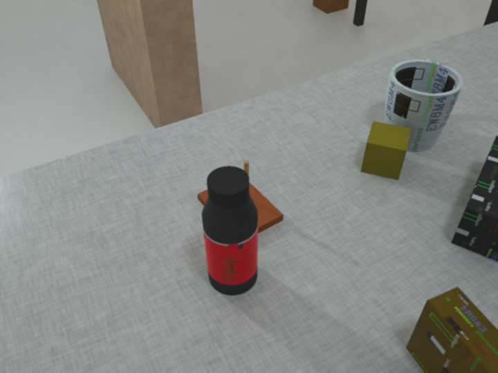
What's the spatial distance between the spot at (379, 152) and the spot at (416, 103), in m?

0.062 meters.

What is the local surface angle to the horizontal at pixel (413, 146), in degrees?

82 degrees.

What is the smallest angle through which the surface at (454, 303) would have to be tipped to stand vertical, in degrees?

90 degrees.

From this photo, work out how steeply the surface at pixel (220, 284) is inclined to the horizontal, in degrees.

89 degrees.

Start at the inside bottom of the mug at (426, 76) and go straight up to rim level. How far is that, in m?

0.075 meters.

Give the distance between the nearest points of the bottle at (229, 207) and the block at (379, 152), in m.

0.167 meters.

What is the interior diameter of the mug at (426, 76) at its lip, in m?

0.066 meters.

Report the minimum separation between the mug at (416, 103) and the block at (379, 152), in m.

0.008 meters.

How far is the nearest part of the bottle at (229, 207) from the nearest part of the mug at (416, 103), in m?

0.223 meters.

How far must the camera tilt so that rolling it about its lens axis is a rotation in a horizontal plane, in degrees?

47 degrees.

